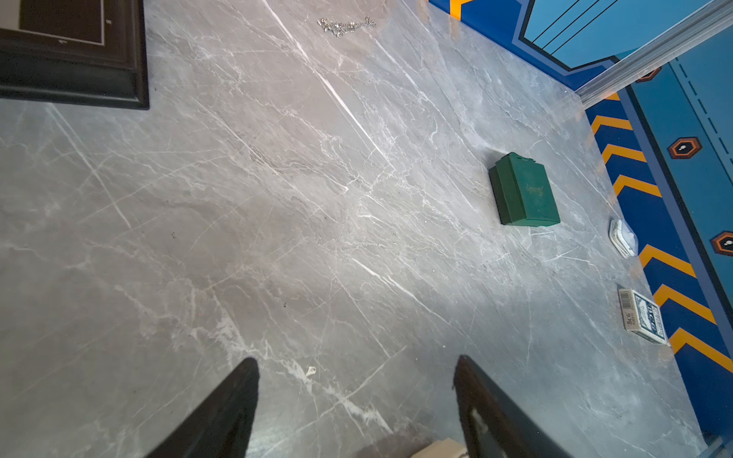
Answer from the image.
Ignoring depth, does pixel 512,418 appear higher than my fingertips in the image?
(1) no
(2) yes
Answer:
1
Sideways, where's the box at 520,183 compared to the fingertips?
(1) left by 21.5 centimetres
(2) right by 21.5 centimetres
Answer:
2
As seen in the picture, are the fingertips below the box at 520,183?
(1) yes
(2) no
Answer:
1
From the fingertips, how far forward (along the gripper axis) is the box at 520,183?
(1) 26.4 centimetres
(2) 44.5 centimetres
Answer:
1
